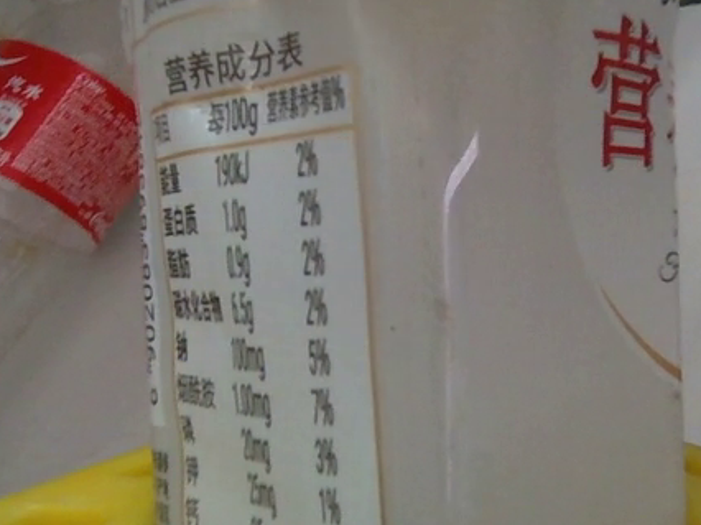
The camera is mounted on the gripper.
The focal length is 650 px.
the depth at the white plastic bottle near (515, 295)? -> 54 mm
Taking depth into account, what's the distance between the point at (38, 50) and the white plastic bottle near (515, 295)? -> 211 mm
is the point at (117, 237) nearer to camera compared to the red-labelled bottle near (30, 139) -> no
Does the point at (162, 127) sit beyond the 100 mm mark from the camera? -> no
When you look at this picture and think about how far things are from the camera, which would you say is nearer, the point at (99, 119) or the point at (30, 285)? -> the point at (99, 119)
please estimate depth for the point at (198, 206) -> 62 mm
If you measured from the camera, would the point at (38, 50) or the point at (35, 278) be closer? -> the point at (38, 50)
